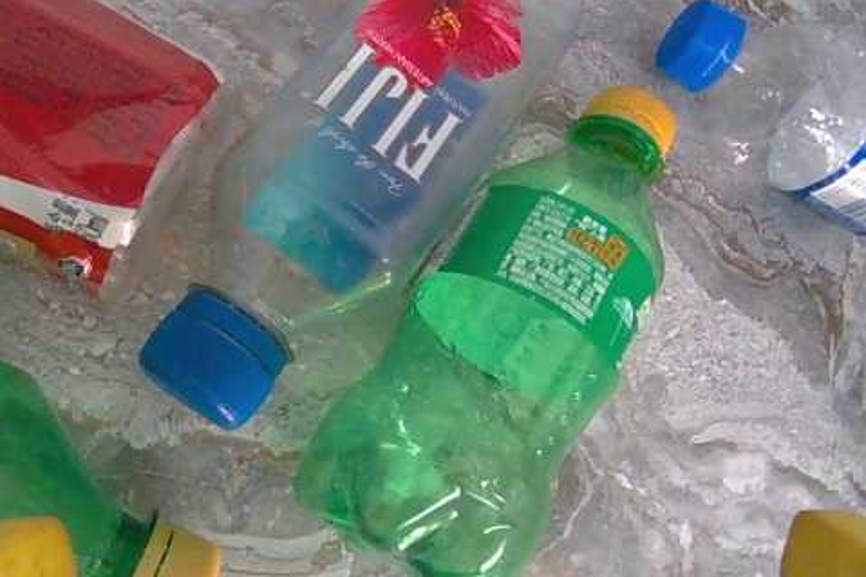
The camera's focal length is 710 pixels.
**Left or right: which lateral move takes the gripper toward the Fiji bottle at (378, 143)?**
left

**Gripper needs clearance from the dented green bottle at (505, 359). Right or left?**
left

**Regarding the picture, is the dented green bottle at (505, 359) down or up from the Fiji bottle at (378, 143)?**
down

